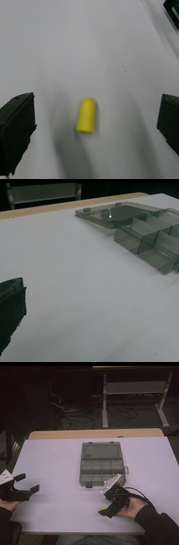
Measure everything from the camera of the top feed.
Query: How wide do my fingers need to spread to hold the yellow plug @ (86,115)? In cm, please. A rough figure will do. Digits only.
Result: 1
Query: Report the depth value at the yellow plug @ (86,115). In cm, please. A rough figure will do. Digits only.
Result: 11
